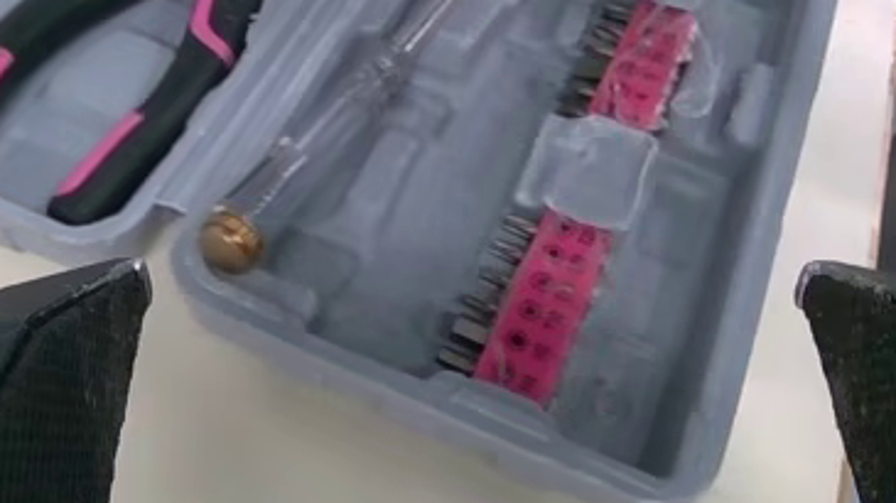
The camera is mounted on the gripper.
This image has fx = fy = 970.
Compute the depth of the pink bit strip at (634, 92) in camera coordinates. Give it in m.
Measured from the camera, the pink bit strip at (634, 92) is 0.245 m away.
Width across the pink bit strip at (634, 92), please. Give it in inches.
The physical width of the pink bit strip at (634, 92) comes out to 0.6 in.
